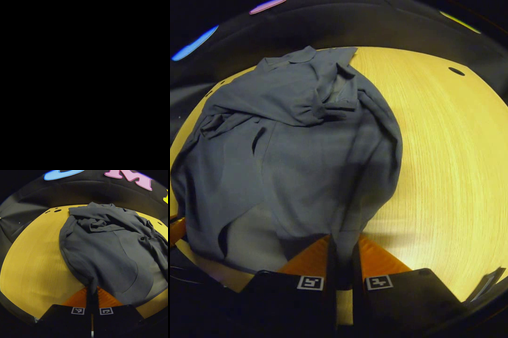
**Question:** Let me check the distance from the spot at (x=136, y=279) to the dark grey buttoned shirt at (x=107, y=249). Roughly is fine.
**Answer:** 11 cm

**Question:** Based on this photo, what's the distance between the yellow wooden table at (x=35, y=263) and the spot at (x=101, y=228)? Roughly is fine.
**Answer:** 24 cm

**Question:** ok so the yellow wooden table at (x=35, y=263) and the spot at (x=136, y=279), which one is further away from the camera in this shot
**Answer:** The yellow wooden table at (x=35, y=263)

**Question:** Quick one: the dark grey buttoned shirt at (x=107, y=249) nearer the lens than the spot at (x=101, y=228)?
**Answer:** Yes

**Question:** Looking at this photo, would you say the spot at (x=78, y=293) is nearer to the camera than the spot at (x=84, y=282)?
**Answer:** Yes

